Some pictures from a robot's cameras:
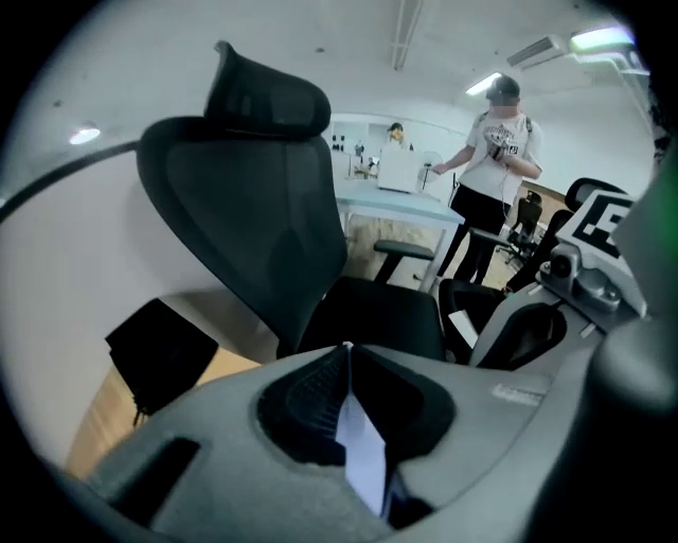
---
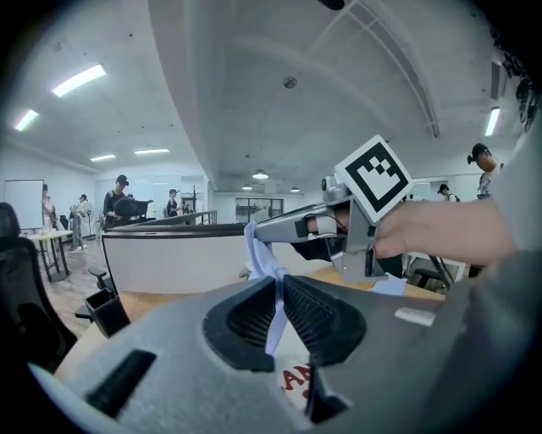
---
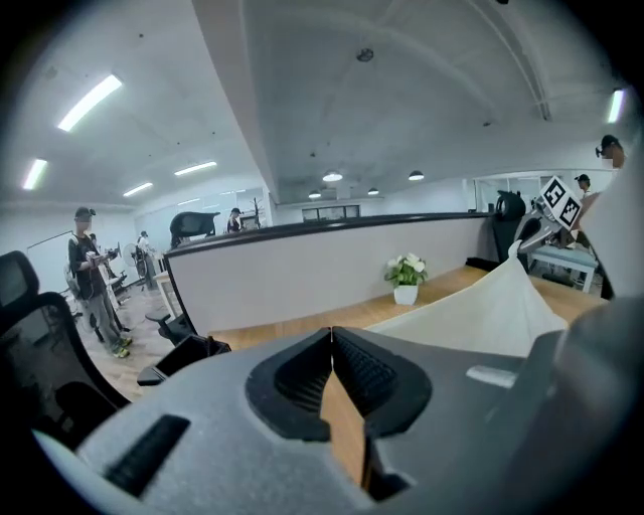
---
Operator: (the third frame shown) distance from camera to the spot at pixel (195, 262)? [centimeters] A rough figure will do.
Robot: 31 cm.
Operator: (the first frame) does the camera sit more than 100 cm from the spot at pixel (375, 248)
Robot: no
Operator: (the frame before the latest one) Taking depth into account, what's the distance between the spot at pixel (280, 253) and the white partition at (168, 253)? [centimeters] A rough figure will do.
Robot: Roughly 46 cm in a straight line.
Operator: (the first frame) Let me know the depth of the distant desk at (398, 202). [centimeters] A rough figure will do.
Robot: It's 76 cm away.
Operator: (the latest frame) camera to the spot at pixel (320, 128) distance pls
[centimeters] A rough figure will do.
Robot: That's 320 cm.
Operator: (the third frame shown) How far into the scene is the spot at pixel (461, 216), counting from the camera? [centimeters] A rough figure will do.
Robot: 55 cm, roughly.
